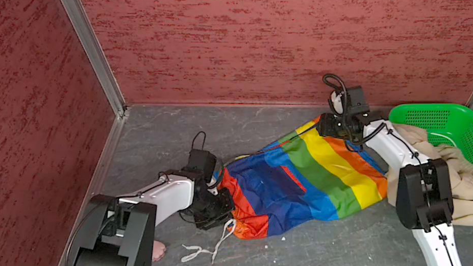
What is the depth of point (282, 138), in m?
1.150
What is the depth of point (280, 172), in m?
1.056
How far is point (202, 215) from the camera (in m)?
0.844
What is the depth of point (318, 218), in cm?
95.5
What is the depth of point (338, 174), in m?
1.039
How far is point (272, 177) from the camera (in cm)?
102.0
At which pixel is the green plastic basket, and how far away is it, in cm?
(456, 125), 109.7 cm
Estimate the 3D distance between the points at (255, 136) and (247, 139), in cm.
3.1
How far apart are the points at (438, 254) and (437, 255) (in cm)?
0.3
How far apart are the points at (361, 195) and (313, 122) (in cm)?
29.9
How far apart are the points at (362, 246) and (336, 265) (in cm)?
8.4
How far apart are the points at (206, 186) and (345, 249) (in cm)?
39.4
